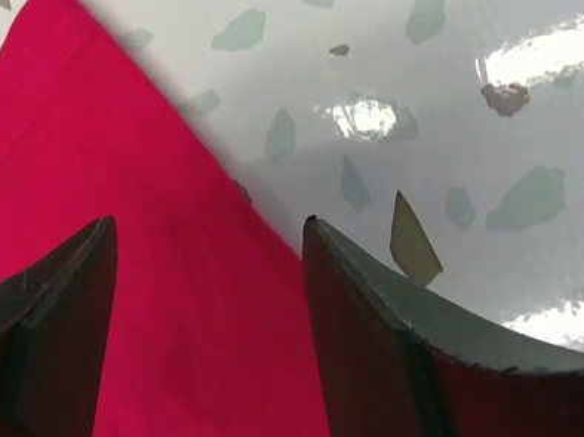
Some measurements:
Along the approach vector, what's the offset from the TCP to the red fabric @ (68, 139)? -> Still 0.044 metres.
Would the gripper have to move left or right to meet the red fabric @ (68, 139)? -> Left, as far as I can tell.
